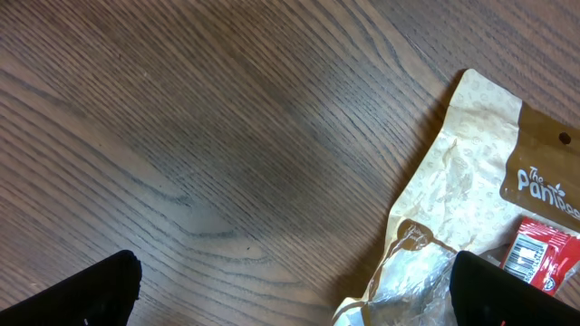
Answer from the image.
(1) gripper pushed 0.13 m where it points... still short of the bag at 489,172? (Y/N)
Solution: N.
(2) Which way, and how far, should the hand shift sideways to be centered on the bag at 489,172?
Solution: About 0.116 m right, I think.
